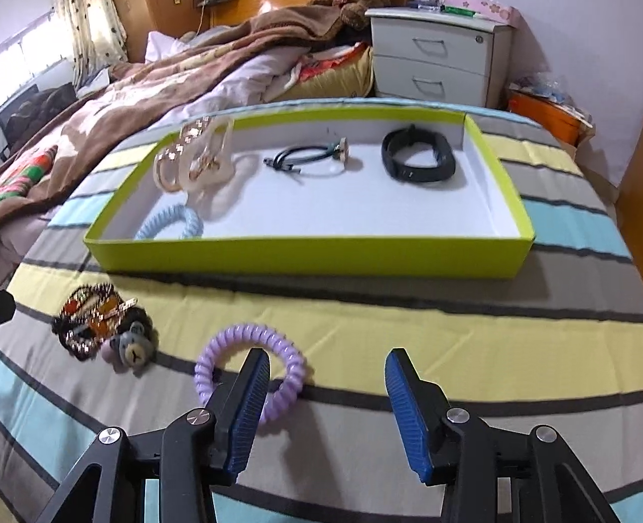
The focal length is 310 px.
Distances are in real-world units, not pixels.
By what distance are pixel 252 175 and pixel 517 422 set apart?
23.9cm

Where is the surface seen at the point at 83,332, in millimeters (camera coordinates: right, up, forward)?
(-154, -43, 152)

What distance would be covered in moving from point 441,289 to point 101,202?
32.6 cm

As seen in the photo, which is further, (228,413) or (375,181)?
(375,181)

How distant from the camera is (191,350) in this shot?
0.476 feet

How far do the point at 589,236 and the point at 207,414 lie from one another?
0.821 ft

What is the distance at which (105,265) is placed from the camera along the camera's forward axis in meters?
0.183

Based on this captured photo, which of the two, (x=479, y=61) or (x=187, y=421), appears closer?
(x=187, y=421)

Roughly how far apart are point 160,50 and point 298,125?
6.242ft

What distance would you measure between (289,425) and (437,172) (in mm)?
181

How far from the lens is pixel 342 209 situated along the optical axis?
0.645 ft

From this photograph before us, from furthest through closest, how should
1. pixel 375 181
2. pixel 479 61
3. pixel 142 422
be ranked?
1. pixel 479 61
2. pixel 375 181
3. pixel 142 422

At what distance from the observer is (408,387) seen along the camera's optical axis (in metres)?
0.087

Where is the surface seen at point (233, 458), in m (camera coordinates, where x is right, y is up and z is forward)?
(-0.022, -0.049, 0.064)

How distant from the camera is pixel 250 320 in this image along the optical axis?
153 millimetres

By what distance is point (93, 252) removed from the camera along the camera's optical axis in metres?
0.173

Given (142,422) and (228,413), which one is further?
(142,422)

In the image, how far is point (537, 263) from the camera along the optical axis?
15.4cm

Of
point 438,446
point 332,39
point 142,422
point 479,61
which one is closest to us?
point 438,446

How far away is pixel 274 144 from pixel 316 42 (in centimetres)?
83.5

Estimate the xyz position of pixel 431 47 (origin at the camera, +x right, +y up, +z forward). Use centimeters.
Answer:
(31.8, 63.3, 70.5)

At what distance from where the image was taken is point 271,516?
91 millimetres

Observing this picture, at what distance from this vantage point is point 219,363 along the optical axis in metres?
0.138
